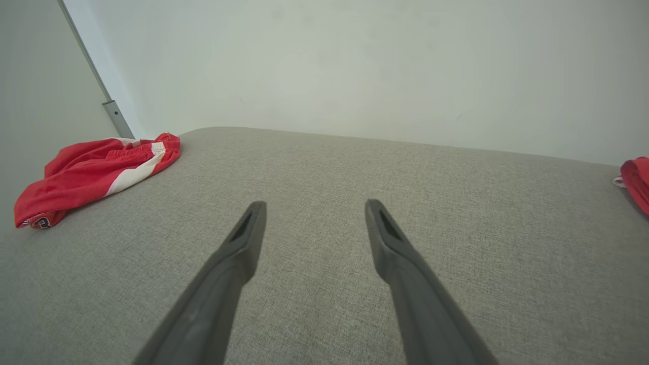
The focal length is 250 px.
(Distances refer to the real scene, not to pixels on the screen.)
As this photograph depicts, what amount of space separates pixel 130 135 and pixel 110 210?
81.6 centimetres

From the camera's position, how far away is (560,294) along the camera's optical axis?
0.155 meters

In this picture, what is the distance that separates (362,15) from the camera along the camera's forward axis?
0.454 meters

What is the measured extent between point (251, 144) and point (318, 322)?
0.323m

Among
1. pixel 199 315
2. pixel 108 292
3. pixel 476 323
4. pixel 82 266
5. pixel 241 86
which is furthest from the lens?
pixel 241 86

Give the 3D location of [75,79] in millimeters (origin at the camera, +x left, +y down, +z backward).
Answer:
(808, -329, -767)

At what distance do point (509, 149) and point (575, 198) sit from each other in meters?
0.260

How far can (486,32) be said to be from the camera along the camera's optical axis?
387mm

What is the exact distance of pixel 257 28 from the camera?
562mm

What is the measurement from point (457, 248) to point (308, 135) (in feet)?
1.043

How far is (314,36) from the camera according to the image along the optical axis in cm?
51.2

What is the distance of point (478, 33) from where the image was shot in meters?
0.393

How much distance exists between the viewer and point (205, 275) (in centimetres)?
7.1

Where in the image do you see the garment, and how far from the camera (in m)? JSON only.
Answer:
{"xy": [96, 175], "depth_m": 0.343}

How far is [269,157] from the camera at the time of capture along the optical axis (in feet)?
1.180

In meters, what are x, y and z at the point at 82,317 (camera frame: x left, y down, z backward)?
(0.199, 0.112, -0.193)

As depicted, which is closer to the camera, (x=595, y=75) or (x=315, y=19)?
(x=595, y=75)
